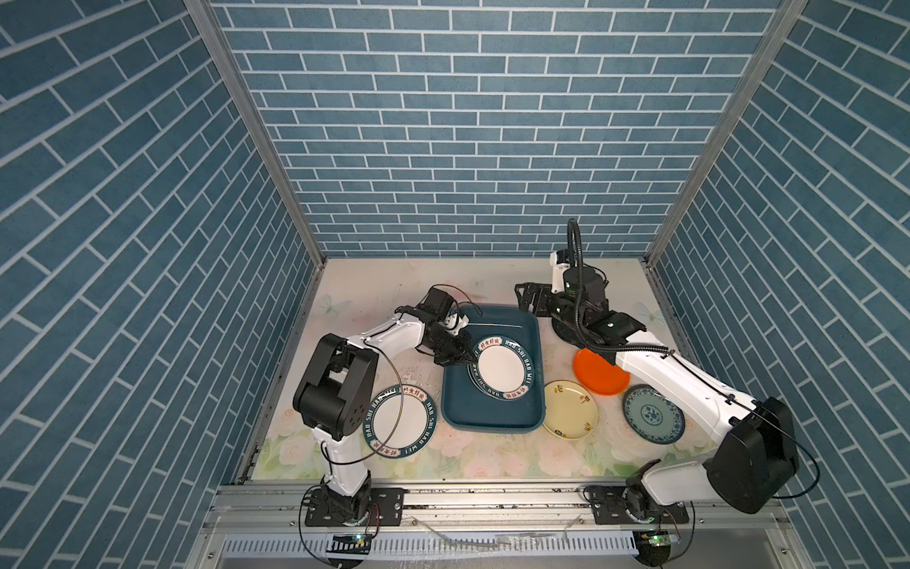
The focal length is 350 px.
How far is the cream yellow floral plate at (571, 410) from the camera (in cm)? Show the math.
Physical size ≈ 15.5 cm
Edge pixels: (571, 379), (571, 440)
Size in pixels = 440 - 379 = 61 px
Distance = focal length × physical size / size in pixels = 350 × 15.5 / 61 = 88.9 cm
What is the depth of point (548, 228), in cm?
118.5
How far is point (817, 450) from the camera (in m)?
0.67
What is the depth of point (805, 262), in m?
0.70
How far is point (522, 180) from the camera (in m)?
1.04
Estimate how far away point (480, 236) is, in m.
1.22
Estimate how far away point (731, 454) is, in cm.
42.2
